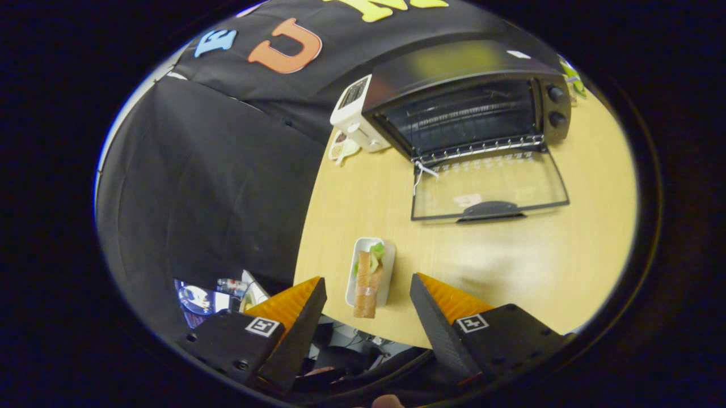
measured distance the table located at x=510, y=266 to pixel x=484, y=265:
5 cm
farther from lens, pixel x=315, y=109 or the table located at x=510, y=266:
pixel x=315, y=109
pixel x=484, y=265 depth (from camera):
23 cm
